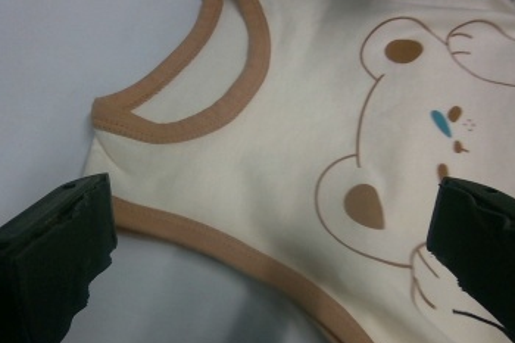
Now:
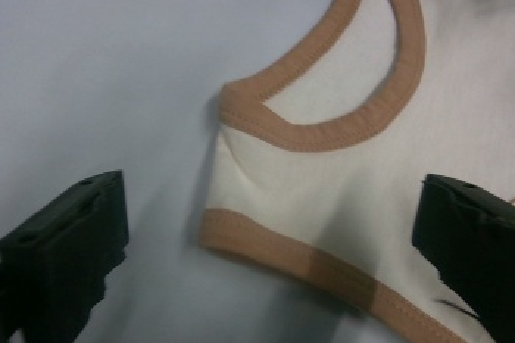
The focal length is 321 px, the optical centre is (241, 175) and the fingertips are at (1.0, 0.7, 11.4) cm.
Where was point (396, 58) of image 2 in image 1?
[246, 63]
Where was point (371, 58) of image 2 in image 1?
[226, 65]
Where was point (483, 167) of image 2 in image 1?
[315, 140]
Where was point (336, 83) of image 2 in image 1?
[195, 88]
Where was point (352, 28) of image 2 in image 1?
[210, 44]
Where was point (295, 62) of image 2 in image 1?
[161, 76]
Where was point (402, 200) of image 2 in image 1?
[248, 172]
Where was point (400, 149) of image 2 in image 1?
[247, 133]
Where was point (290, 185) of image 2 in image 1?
[153, 169]
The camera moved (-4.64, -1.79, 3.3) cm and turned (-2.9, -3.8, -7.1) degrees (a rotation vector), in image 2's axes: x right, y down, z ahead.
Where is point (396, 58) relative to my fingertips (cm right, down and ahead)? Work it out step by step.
Same point in image 1: (246, 63)
Lens distortion: small
Corrected for the turn = (246, 63) rotated by (2.9, 3.8, 7.1) degrees = (283, 47)
Shift in x = 283 − 396 = -113 px
Pixels from centre = 283 − 241 = 42 px
Depth = (focal length × move right − pixels from centre × move ahead) ÷ shift = (321 × (-4.64) − 42 × 3.3) ÷ (-113) = (-1489.44 − 138.6) ÷ (-113) = -1628.04 ÷ (-113) = 14.4 cm
Right of the camera = (x − centre x) × depth ÷ focal length = (396 − 241) × 14.4 ÷ 321 = 7.0 cm
Down from the camera = (y − centre y) × depth ÷ focal length = (58 − 175) × 14.4 ÷ 321 = -5.2 cm
Offset = (right, down, depth) − fingertips = (7.0, -5.2, 14.4) − (1.0, 0.7, 11.4) = (6.0, -5.9, 3.0) cm
Between the fingers? no
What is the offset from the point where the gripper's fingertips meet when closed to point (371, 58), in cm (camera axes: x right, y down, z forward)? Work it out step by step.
Same point in image 1: (226, 65)
Lens distortion: small
Corrected for the turn = (226, 65) rotated by (2.9, 3.8, 7.1) degrees = (262, 47)
Shift in x = 262 − 371 = -109 px
Pixels from centre = 262 − 241 = 21 px
Depth = (focal length × move right − pixels from centre × move ahead) ÷ shift = (321 × (-4.64) − 21 × 3.3) ÷ (-109) = (-1489.44 − 69.3) ÷ (-109) = -1558.74 ÷ (-109) = 14.3 cm
Right of the camera = (x − centre x) × depth ÷ focal length = (371 − 241) × 14.3 ÷ 321 = 5.8 cm
Down from the camera = (y − centre y) × depth ÷ focal length = (58 − 175) × 14.3 ÷ 321 = -5.2 cm
Offset = (right, down, depth) − fingertips = (5.8, -5.2, 14.3) − (1.0, 0.7, 11.4) = (4.8, -5.9, 2.9) cm
Between the fingers? no
